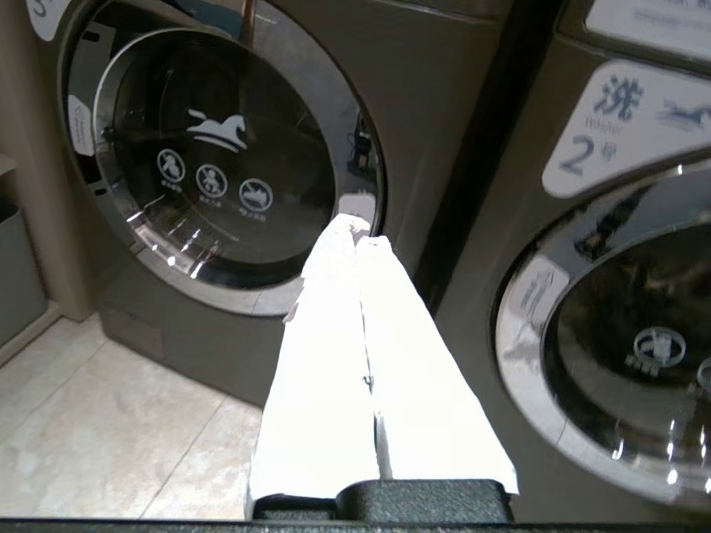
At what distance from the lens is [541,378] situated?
74.9 centimetres

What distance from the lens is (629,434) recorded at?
77.8cm

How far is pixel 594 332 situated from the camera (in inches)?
27.06

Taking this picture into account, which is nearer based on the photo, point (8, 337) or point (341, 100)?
point (341, 100)

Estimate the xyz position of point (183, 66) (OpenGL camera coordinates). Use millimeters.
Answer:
(-233, 271, -626)

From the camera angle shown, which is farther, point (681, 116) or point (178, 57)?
point (178, 57)

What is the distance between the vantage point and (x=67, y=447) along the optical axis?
0.917 m

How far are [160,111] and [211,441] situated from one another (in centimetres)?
68.2

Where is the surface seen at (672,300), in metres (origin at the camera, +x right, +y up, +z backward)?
(0.388, -0.042, -0.622)

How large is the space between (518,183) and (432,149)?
0.109 meters

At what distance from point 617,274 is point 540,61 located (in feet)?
0.923

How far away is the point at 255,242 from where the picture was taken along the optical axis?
0.795 m

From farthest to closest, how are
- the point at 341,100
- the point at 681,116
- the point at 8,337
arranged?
the point at 8,337 → the point at 341,100 → the point at 681,116

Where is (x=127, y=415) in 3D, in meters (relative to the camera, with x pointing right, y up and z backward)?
(-0.498, -0.326, -0.994)

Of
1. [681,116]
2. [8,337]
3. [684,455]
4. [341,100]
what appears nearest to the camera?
[681,116]

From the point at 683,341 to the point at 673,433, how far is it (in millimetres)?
194

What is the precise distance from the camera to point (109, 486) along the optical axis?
88.1 cm

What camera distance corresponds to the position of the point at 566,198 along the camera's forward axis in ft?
1.885

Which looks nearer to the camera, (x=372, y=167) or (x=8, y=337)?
(x=372, y=167)

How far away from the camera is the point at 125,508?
0.858m

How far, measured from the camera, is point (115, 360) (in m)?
1.085

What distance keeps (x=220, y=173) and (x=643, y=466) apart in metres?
0.807

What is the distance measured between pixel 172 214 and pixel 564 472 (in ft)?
2.732
